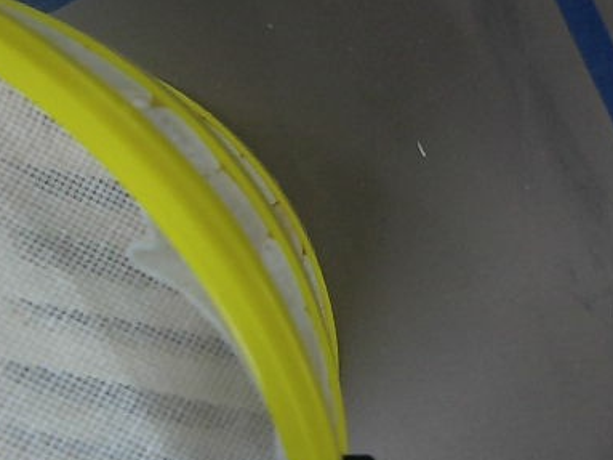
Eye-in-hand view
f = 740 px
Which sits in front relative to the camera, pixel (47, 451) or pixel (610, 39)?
Pixel (47, 451) is nearer the lens.

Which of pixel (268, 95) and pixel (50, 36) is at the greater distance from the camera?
Pixel (268, 95) is the farther one.

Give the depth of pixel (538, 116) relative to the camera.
Its depth is about 236 mm.

